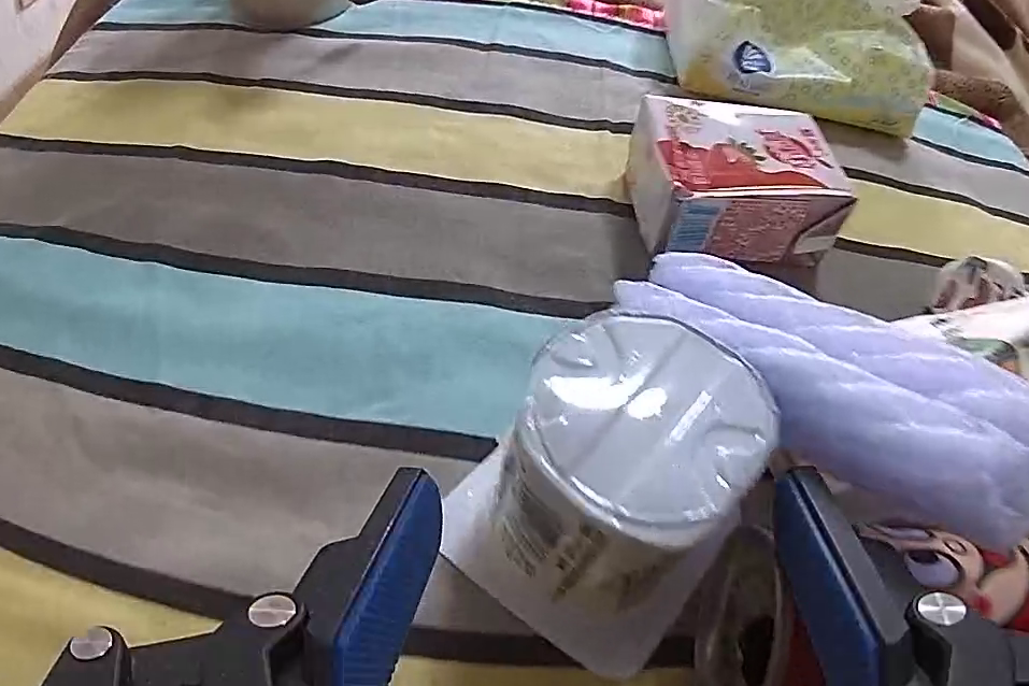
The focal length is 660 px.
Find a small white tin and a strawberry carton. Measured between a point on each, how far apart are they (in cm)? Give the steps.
Small white tin: pixel (631, 468), depth ≈ 10.0 cm
Strawberry carton: pixel (733, 194), depth ≈ 20.6 cm
Difference across the image ≈ 7.0 cm
Depth difference = 20.6 - 10.0 = 10.6 cm
Distance = sqrt(difference across the image^2 + depth difference^2) = sqrt(7.0^2 + 10.6^2) = 12.7 cm
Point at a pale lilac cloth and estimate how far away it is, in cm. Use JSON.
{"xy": [889, 403], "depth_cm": 11.3}
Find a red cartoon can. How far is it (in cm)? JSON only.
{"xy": [766, 672], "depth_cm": 11.0}
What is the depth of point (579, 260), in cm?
21.4
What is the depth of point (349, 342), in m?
0.174
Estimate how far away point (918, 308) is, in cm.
24.2
